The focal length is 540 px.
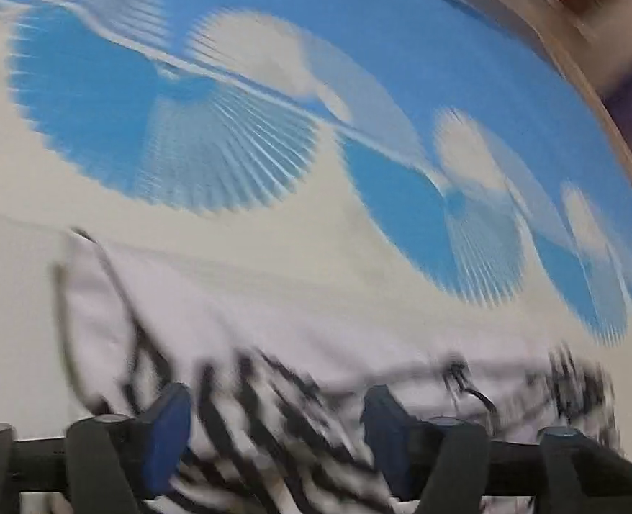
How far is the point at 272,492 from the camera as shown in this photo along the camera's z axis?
25.3 cm

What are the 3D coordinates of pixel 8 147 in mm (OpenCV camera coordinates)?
(-176, -65, 269)

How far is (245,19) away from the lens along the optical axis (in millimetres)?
495

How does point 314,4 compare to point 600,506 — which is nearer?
point 600,506

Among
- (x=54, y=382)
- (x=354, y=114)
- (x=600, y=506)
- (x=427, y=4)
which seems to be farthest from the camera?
(x=427, y=4)

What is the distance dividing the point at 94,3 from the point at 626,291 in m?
0.790

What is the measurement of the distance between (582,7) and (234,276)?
5.053ft

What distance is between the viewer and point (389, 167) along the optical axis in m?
0.494

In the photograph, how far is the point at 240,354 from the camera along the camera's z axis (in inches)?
11.45

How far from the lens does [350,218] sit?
1.370 ft

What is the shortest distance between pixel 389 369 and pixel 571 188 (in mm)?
604

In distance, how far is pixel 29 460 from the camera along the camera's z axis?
0.080 m

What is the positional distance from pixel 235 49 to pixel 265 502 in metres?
0.374

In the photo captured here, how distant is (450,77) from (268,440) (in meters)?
0.621

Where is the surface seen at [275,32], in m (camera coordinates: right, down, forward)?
(-0.039, -0.228, 0.513)

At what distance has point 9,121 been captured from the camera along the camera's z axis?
277 mm

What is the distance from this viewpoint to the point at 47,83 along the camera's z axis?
1.015 ft

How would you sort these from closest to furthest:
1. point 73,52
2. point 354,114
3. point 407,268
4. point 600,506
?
point 600,506, point 73,52, point 407,268, point 354,114

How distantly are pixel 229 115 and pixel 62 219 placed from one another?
172 mm

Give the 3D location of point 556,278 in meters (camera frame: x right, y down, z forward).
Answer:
(0.285, 0.024, 0.590)

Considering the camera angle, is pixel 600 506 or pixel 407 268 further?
pixel 407 268

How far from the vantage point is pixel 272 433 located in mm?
272

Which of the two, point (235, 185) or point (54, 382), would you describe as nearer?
point (54, 382)
